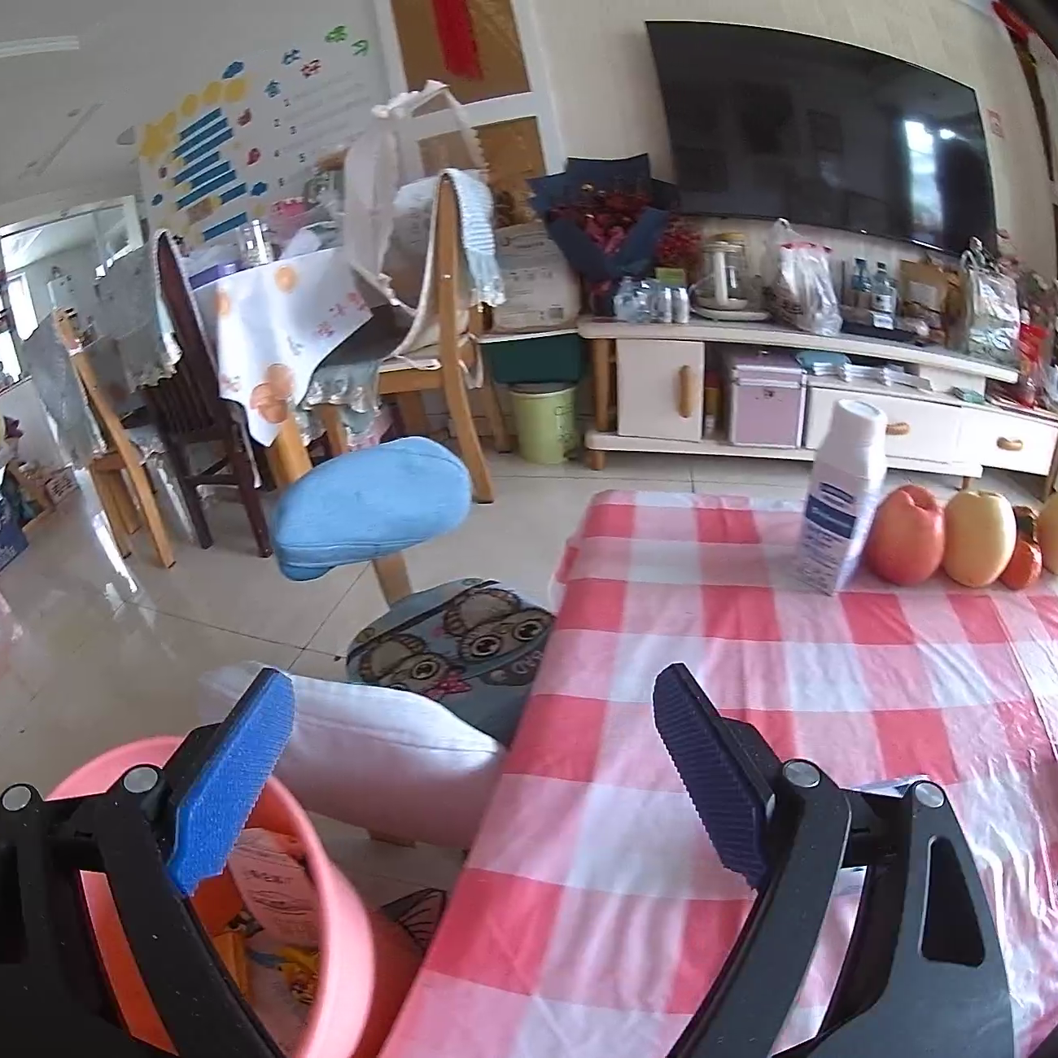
If the red apple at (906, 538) were knocked straight sideways toward the closer of the photo's left and right edges, which edge would it head for, right or left?
right
Pushing it toward the image centre, which direction does the pink bin at (368, 956) go: right or left?
right
Relative to the red apple, is steering to the right a move away from or toward it?
toward
